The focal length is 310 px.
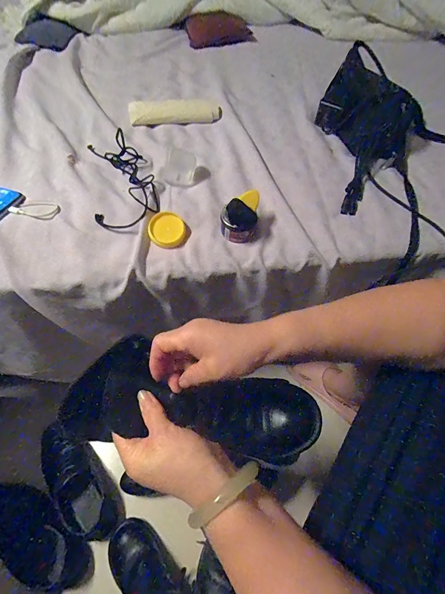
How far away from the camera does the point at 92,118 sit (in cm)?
62.1

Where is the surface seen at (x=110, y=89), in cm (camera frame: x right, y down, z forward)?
(-25.1, -46.5, 68.6)

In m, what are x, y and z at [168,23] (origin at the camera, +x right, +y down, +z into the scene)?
(-0.158, -0.797, 0.892)

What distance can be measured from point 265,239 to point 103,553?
0.728 metres

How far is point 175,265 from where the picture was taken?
18.22 inches

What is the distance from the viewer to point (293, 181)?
52.7 centimetres

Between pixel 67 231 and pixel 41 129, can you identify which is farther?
pixel 41 129

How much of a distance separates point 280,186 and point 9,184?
1.515ft

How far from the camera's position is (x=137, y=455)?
0.909 ft

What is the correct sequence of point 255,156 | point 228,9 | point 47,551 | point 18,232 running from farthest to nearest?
1. point 228,9
2. point 47,551
3. point 255,156
4. point 18,232

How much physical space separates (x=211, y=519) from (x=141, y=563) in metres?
0.516

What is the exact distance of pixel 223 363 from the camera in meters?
0.288

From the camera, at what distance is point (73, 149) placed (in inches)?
22.00

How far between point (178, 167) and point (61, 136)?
244 millimetres

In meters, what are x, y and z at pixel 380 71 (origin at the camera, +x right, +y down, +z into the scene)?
(0.296, -0.423, 0.573)

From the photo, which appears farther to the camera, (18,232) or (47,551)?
(47,551)

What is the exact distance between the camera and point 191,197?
0.504 meters

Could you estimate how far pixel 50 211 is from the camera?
475 millimetres

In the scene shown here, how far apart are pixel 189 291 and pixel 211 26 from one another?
0.875 meters

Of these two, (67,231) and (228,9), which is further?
(228,9)

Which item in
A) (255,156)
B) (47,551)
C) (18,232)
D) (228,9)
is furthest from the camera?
(228,9)

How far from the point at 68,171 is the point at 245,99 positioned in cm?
41.4

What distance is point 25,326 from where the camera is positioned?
0.511m
